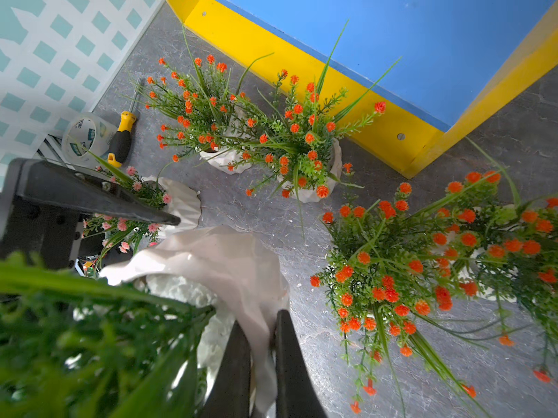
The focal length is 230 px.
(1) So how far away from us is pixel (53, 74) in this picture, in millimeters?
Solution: roughly 451 mm
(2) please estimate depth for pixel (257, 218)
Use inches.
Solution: roughly 14.9 in
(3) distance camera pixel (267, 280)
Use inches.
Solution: roughly 4.1 in
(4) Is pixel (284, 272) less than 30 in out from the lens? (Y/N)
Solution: Y
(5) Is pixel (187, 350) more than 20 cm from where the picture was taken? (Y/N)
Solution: N
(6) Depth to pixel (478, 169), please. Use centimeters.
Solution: roughly 32.8 cm
